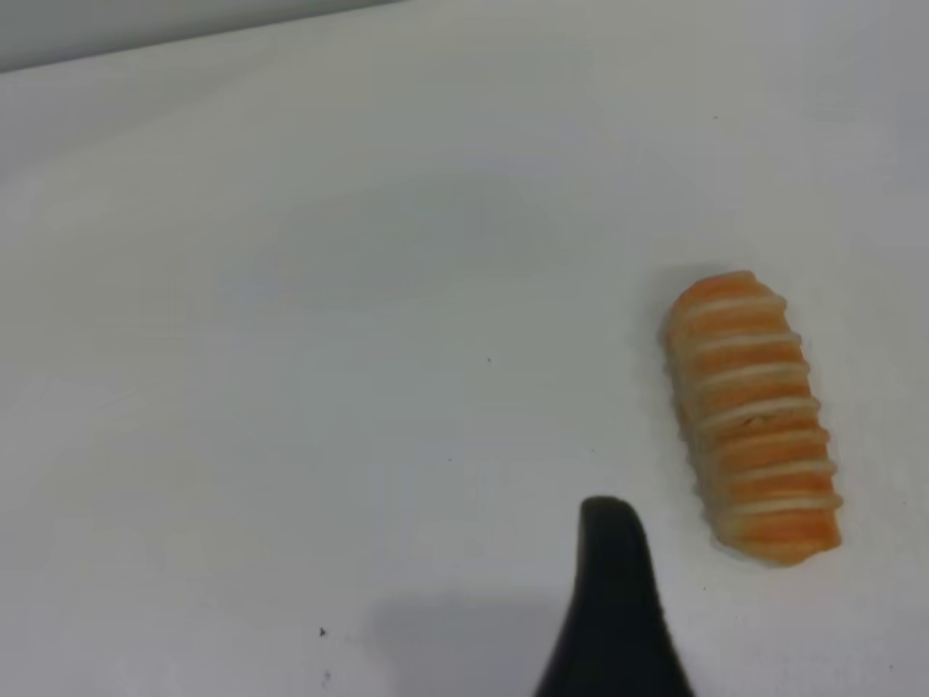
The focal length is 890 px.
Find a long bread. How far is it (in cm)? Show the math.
Position in the image: (752, 416)
Edges: (709, 277), (793, 566)
Size in the image = √((793 − 709)² + (566 − 277)²) = 301 px
Real size ≈ 14.7 cm
Distance = focal length × real size ÷ size in the image = 890 × 14.7 ÷ 301 = 43.5 cm
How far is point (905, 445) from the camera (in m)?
0.462
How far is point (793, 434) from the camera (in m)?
0.423
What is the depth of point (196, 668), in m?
0.438
